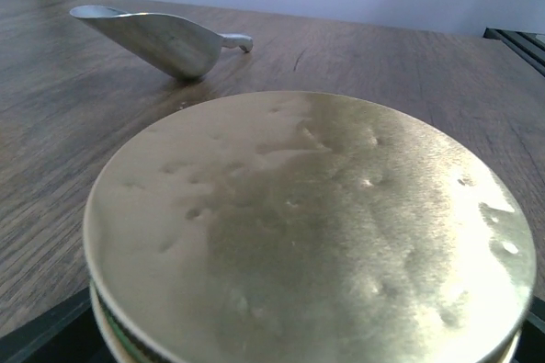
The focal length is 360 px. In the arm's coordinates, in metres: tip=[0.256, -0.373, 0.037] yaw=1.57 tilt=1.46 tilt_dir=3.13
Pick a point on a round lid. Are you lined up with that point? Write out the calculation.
Round lid: at (285, 232)
Spot straight below the gripper: (300, 288)
Error right in the picture ≈ -0.005 m
Error up in the picture ≈ -0.016 m, after correcting for the viewing angle (in raw pixels, the point is above the landing spot)
Picture right, in the arm's axes = (cos(yaw), sin(yaw)) = (cos(1.57), sin(1.57)) = (0.001, 1.000)
Picture up, in the arm's axes = (-sin(yaw), cos(yaw)) = (-1.000, 0.001)
Move = error right × picture right + error up × picture up = -0.005 × (0.001, 1.000) + (-0.016) × (-1.000, 0.001) = (0.016, -0.005) m
New position = tip + move = (0.256, -0.373) + (0.016, -0.005) = (0.272, -0.378) m
Distance to move = √(0.016² + (-0.005)²) = 0.017 m
Lined up (within 0.02 m)? 0.017 < 0.02, so yes
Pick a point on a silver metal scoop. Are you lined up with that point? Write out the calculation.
Silver metal scoop: at (172, 43)
Spot straight below the gripper: (300, 288)
Error right in the picture ≈ -0.091 m
Error up in the picture ≈ 0.199 m
Picture right, in the arm's axes = (cos(yaw), sin(yaw)) = (cos(1.57), sin(1.57)) = (0.001, 1.000)
Picture up, in the arm's axes = (-sin(yaw), cos(yaw)) = (-1.000, 0.001)
Move = error right × picture right + error up × picture up = -0.091 × (0.001, 1.000) + 0.199 × (-1.000, 0.001) = (-0.199, -0.091) m
New position = tip + move = (0.256, -0.373) + (-0.199, -0.091) = (0.057, -0.464) m
Distance to move = √((-0.199)² + (-0.091)²) = 0.219 m
Lined up (within 0.02 m)? 0.219 ≥ 0.02, so no
